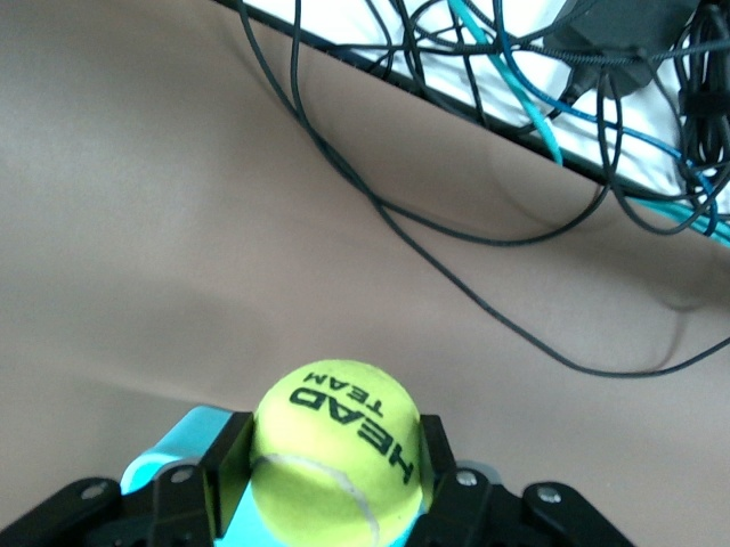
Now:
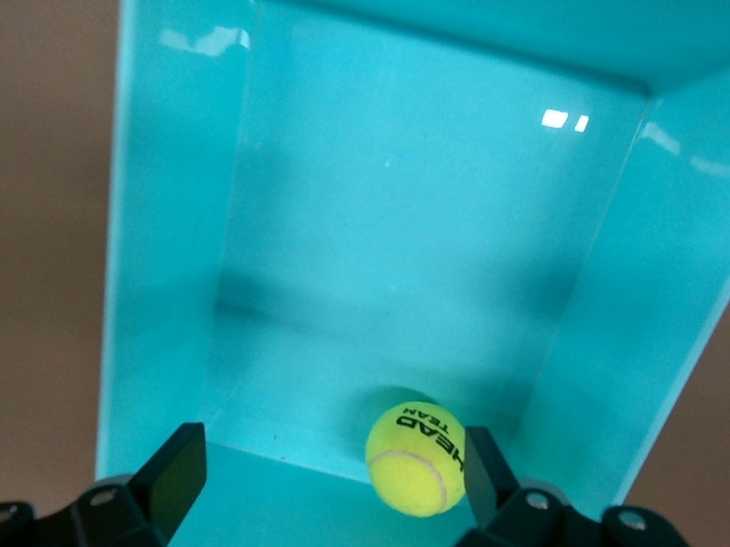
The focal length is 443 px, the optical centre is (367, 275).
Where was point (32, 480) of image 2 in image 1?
out of view
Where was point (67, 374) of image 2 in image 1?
out of view
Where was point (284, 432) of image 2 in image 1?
out of view
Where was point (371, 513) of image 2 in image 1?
out of view
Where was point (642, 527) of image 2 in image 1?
on the gripper
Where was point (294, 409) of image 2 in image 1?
out of view
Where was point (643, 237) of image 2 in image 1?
out of view
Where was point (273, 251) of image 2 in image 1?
out of view
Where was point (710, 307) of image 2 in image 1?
out of view
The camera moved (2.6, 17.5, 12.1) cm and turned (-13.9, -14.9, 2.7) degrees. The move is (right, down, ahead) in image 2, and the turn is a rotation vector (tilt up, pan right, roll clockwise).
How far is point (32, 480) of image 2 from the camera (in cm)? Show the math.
In image 1: out of view, so can't triangulate
Estimated depth ~ 34.2 cm
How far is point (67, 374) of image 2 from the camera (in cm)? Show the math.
In image 1: out of view, so can't triangulate
Estimated depth ~ 31.1 cm
